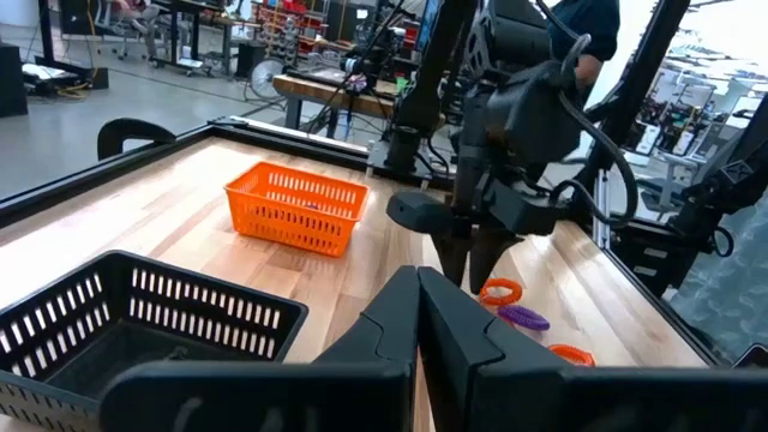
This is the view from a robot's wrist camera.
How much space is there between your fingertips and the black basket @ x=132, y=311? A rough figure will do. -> Around 28 centimetres
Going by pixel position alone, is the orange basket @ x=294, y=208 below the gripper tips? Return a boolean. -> False
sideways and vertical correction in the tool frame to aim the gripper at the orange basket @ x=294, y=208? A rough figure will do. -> 11 centimetres to the left / 8 centimetres down
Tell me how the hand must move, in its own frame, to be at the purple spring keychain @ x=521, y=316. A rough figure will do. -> 13 centimetres to the right / 17 centimetres down / 24 centimetres forward
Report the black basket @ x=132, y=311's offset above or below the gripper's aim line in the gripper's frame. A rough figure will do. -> 11 centimetres down
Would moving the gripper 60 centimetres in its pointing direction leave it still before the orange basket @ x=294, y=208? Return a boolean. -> False
